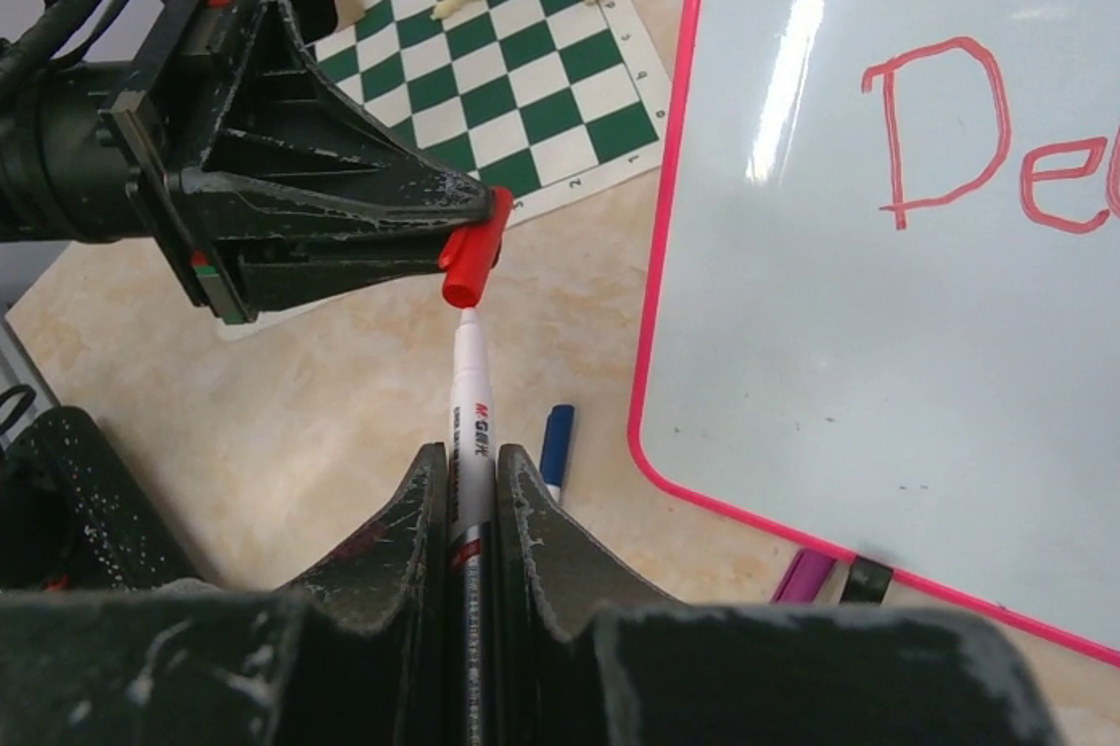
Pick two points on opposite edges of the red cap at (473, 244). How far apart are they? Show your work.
True size ≈ 1.4 cm
Edge pixels: (450, 234), (497, 255)
Size in pixels = √((497 − 450)² + (255 − 234)²) = 51 px
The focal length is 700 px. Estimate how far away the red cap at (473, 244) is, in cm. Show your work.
Depth = focal length × true size / size in pixels = 700 × 1.4 / 51 = 19.2 cm
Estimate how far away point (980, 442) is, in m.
0.227
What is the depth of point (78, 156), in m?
0.205
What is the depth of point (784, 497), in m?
0.274
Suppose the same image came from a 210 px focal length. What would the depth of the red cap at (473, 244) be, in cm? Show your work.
Depth = focal length × true size / size in pixels = 210 × 1.4 / 51 = 5.8 cm
